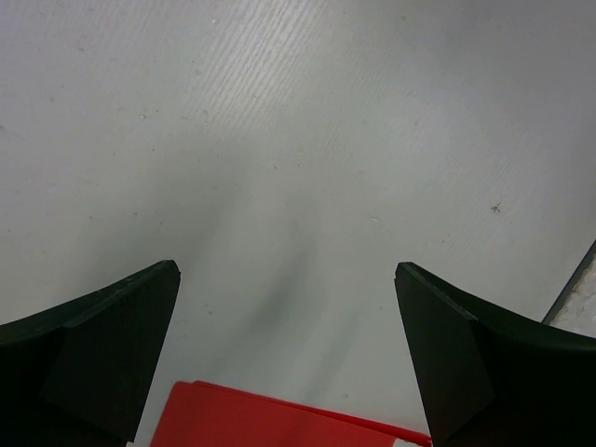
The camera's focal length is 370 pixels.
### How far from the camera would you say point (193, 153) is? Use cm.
roughly 24.4 centimeters

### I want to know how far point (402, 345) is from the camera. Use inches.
roughly 12.5 inches

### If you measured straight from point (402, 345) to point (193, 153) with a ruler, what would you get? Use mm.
roughly 233 millimeters

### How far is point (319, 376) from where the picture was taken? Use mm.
roughly 306 millimeters

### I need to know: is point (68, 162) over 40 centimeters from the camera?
no

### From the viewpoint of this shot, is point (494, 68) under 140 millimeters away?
no

